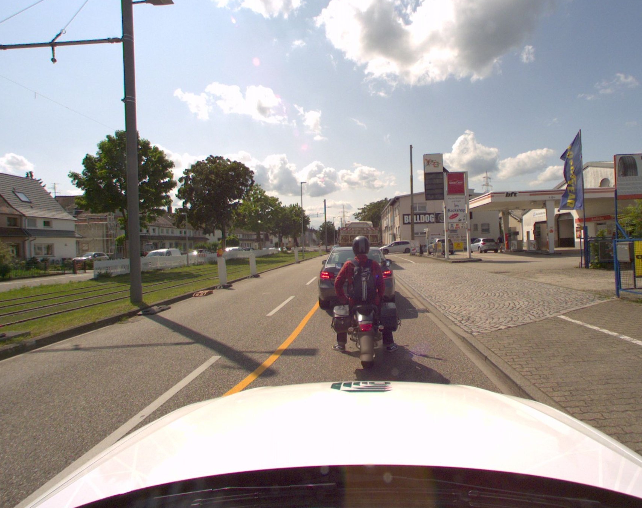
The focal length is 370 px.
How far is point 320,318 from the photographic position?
768 centimetres

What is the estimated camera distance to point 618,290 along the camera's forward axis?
767 cm

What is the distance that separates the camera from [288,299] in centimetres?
1042

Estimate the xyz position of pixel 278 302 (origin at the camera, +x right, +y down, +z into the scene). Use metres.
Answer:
(-1.08, 1.28, 10.04)

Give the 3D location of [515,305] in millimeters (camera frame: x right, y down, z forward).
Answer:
(4280, 1115, 7668)

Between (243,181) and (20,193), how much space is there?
2297 cm

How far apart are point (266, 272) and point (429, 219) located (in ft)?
104

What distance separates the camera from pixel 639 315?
5.83m

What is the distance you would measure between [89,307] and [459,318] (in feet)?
33.6

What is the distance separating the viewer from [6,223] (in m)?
38.2

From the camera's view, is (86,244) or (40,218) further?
(86,244)

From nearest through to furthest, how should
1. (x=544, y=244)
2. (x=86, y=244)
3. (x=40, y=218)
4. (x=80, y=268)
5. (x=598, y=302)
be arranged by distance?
(x=598, y=302) < (x=544, y=244) < (x=80, y=268) < (x=40, y=218) < (x=86, y=244)

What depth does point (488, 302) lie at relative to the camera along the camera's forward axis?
8332 mm

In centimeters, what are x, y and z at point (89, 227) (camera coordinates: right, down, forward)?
(-3007, -351, 5142)

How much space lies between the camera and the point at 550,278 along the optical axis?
11.7 m

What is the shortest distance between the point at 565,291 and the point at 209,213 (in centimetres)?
3546

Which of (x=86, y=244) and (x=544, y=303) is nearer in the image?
(x=544, y=303)

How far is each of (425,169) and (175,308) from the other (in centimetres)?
1943

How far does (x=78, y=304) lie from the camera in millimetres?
12255

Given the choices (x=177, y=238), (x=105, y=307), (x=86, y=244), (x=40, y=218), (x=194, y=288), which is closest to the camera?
(x=105, y=307)

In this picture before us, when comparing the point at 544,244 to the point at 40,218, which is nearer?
the point at 544,244

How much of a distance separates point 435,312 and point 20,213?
45.6 meters

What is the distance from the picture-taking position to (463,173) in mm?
24482
